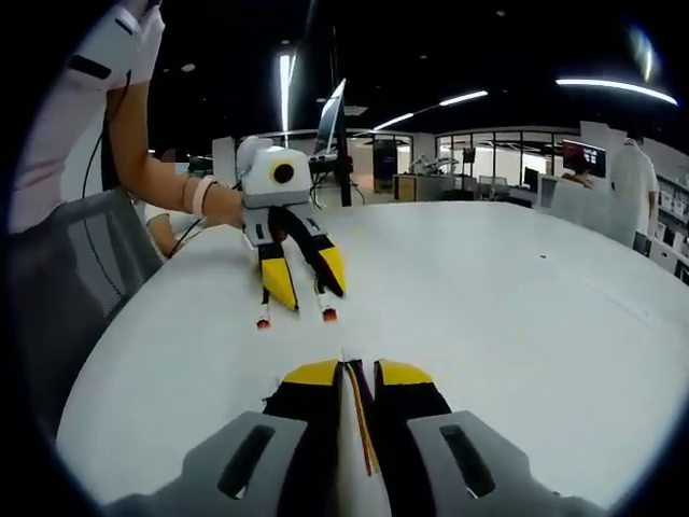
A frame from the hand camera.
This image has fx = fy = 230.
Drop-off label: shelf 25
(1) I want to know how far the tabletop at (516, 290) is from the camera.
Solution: Depth: 7.5 in.
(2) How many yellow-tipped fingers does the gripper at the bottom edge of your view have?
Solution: Two.
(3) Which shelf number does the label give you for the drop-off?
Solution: The label says the drop-off is shelf 25.
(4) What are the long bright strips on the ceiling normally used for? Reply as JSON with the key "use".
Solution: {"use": "lighting the room"}
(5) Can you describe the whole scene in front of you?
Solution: I'm looking across a large white table in an office-like room with a dark ceiling and bright strip lights. On the left, a person's arm reaches to a white and grey gripper device with black and yellow fingers. In the background there are windows, screens and a person in a white top standing on the right.
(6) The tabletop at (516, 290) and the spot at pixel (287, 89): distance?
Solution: About 174.2 in, straight-line.
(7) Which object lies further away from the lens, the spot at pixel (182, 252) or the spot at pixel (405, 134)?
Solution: The farther one is the spot at pixel (405, 134).
